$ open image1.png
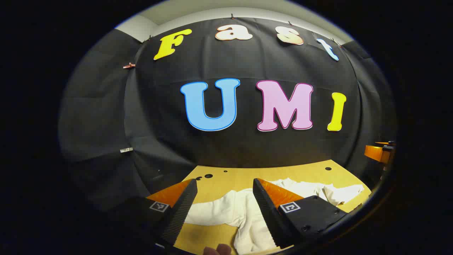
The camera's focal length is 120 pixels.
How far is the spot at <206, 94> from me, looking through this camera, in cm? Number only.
58.4
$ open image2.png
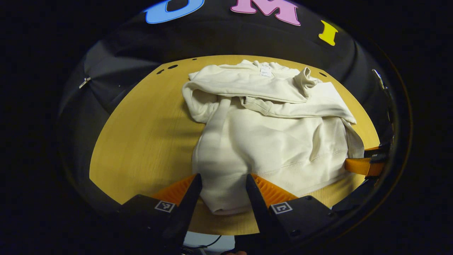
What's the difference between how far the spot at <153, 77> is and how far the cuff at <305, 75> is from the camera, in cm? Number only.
20.4
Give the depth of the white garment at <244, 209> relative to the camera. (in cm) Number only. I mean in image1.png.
36.2
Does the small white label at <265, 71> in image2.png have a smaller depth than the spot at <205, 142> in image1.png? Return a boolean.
true
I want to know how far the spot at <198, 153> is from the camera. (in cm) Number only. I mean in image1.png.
73.2
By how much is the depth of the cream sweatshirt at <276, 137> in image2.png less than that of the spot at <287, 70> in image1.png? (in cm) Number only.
33.0
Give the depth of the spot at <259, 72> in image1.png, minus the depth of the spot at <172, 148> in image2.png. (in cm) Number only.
34.5
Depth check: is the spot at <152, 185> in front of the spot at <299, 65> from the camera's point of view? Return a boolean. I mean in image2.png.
true
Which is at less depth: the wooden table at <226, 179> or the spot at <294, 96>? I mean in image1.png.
spot at <294, 96>
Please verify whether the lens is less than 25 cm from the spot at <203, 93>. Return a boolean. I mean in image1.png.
false
